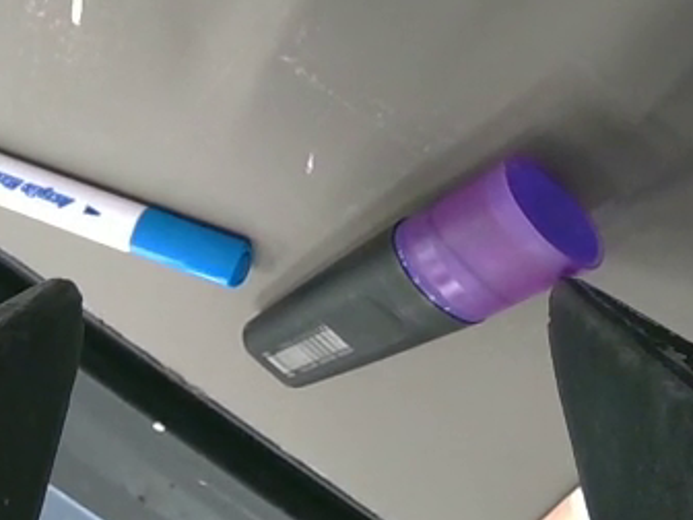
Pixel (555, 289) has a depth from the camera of 5.8 inches.
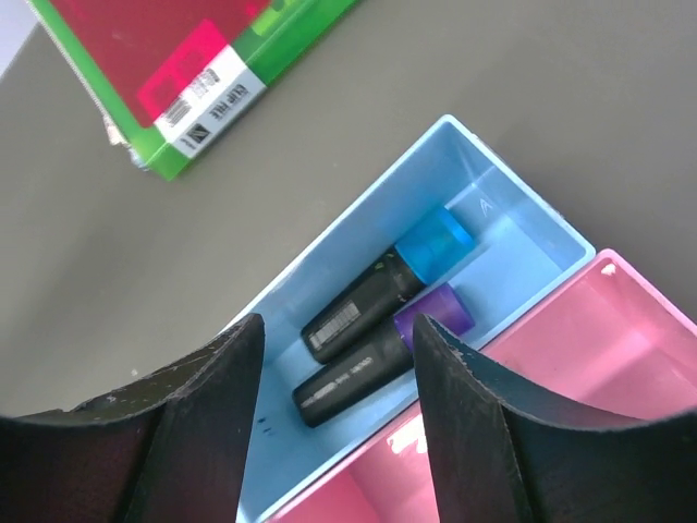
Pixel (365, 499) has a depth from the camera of 8.9 inches.
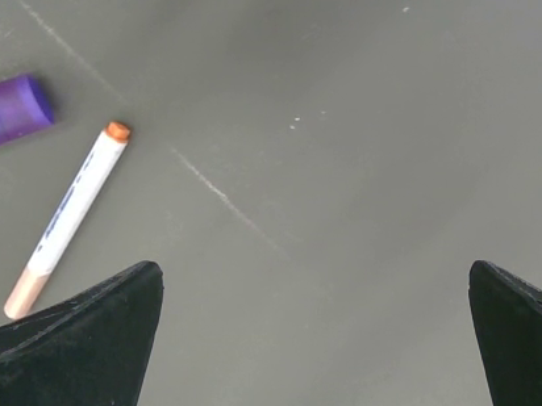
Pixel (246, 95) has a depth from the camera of 11.0 inches.
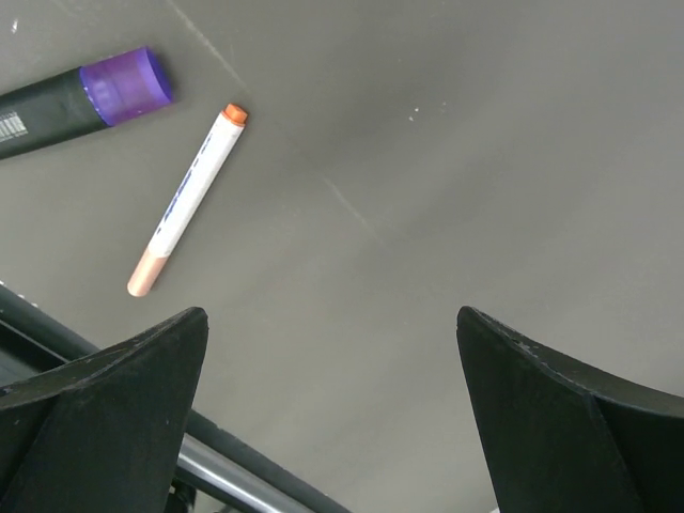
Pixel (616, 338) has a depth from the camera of 12.4 inches.
